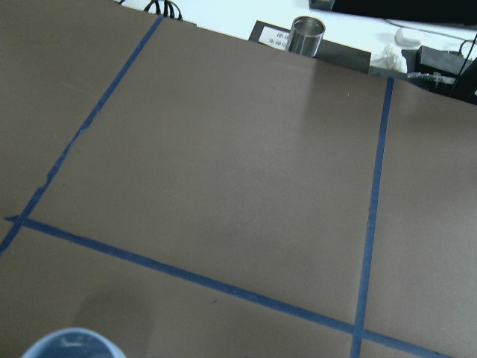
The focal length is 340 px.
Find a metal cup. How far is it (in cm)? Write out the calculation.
Position in the image: (307, 31)
Endpoints: (301, 54), (311, 17)
Apparent size = √((311 − 301)² + (54 − 17)²) = 38 px
Physical size ≈ 6.3 cm
Distance from the camera = focal length × physical size / apparent size = 340 × 6.3 / 38 = 56.4 cm
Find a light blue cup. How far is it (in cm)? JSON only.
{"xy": [70, 342], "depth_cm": 27.4}
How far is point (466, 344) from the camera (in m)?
0.375
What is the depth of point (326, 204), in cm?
44.3
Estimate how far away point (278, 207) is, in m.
0.434
